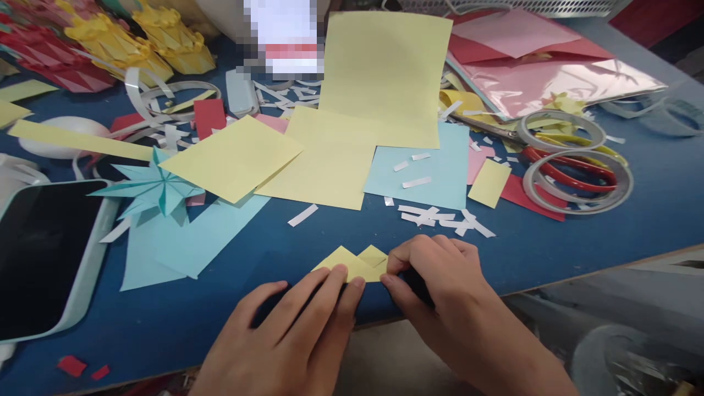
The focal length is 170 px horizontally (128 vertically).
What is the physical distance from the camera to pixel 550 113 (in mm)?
217

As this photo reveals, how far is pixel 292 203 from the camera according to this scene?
16.9cm

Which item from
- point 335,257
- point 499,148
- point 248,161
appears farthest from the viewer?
point 499,148

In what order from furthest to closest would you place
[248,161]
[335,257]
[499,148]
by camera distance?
[499,148] → [248,161] → [335,257]

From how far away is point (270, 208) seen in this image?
0.166 metres

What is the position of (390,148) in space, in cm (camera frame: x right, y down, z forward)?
(4.7, -7.8, 20.3)

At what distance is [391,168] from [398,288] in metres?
0.147

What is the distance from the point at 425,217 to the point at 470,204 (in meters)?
0.053

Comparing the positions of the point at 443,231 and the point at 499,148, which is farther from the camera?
the point at 499,148

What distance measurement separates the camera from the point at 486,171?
193 millimetres

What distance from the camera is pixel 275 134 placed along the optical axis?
191mm

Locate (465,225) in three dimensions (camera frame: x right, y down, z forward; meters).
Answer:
(0.112, 0.034, 0.168)

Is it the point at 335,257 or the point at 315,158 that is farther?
the point at 315,158

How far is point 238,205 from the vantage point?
6.54 inches

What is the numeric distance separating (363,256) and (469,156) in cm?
18.9

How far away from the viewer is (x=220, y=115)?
20.3 cm

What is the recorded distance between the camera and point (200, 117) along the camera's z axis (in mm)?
198

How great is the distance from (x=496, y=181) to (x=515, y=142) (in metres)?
0.075

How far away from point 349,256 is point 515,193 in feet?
0.647

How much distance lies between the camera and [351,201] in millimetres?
173

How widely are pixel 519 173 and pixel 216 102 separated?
14.67 inches

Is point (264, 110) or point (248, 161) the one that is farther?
point (264, 110)

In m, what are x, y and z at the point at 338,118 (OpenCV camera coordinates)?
(-0.014, -0.129, 0.209)
